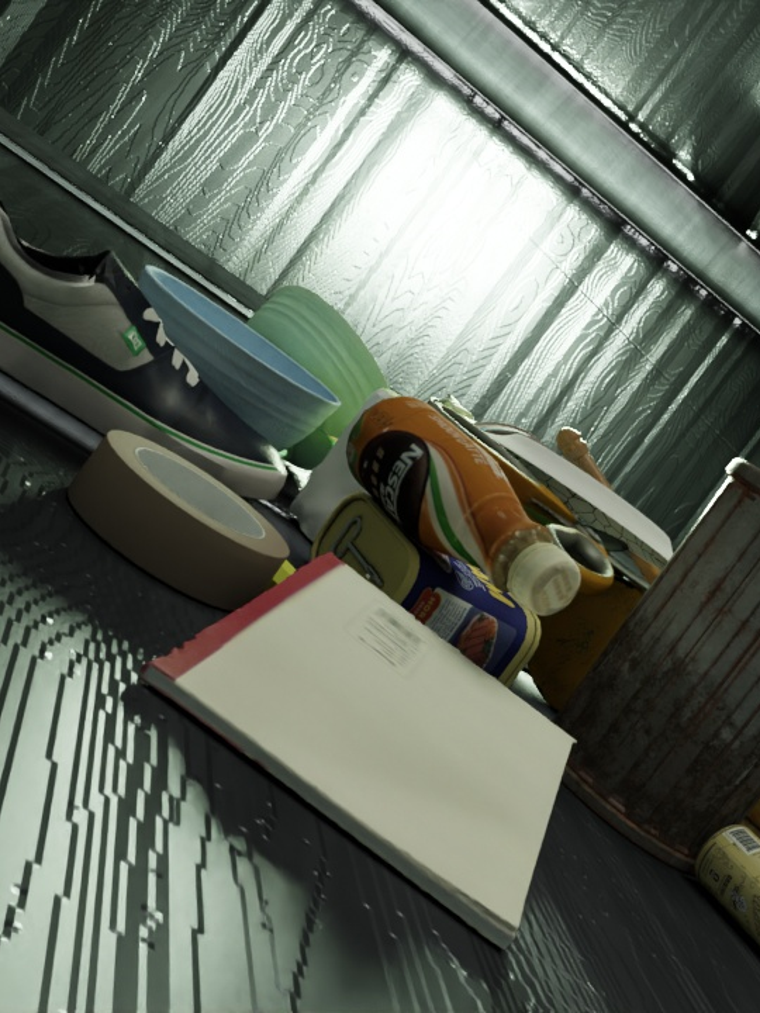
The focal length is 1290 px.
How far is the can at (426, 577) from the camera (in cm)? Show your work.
Opposite edges: (331, 517), (534, 654)
Actual size ≈ 13.8 cm
Size in the image = √((534 - 331)² + (654 - 517)²) = 245 px
Depth = focal length × actual size / size in the image = 1290 × 13.8 / 245 = 72.7 cm
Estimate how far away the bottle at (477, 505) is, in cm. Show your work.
Opposite edges: (365, 407), (566, 607)
Actual size ≈ 14.7 cm
Size in the image = √((566 - 365)² + (607 - 407)²) = 284 px
Depth = focal length × actual size / size in the image = 1290 × 14.7 / 284 = 66.8 cm
